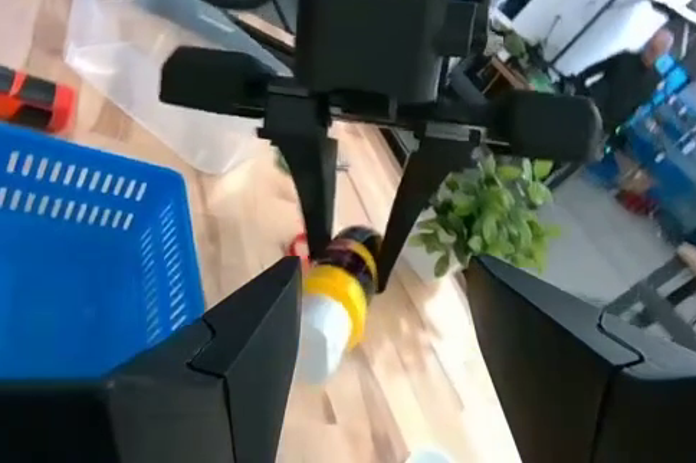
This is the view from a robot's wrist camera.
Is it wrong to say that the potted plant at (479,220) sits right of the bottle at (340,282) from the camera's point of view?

No

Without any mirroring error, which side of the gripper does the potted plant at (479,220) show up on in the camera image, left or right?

Right

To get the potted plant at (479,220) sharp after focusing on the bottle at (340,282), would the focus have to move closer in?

No

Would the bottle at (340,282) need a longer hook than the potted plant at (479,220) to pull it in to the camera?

No

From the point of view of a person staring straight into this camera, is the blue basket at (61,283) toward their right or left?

Right

